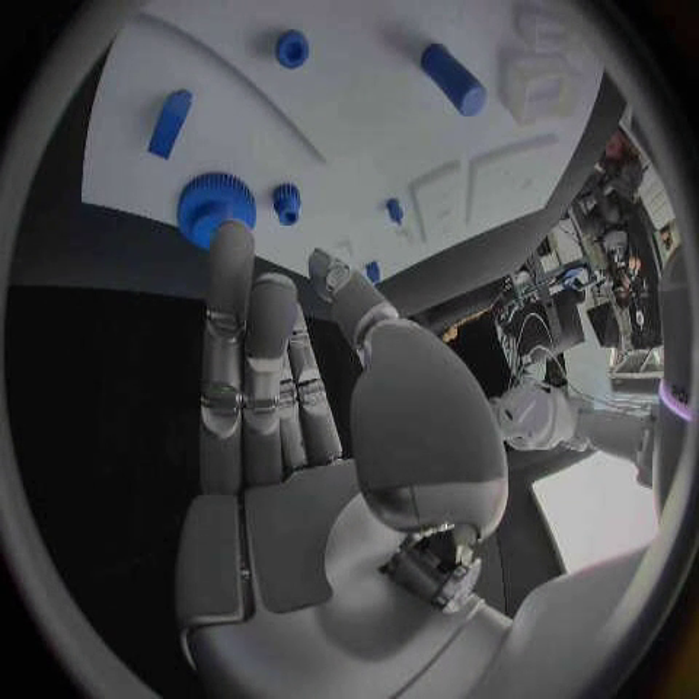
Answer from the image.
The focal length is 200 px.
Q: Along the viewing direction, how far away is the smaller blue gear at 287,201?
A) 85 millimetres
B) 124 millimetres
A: B) 124 millimetres
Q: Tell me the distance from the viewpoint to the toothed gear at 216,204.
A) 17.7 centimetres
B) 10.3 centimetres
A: B) 10.3 centimetres
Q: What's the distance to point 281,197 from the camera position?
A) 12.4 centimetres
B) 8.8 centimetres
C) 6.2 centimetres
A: A) 12.4 centimetres
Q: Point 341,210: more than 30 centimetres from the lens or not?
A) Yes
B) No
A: B) No
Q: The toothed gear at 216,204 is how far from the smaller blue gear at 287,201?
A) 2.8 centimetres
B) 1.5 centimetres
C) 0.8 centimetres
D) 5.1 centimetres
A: D) 5.1 centimetres
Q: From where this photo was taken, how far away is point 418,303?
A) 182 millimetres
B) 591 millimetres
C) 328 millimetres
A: B) 591 millimetres
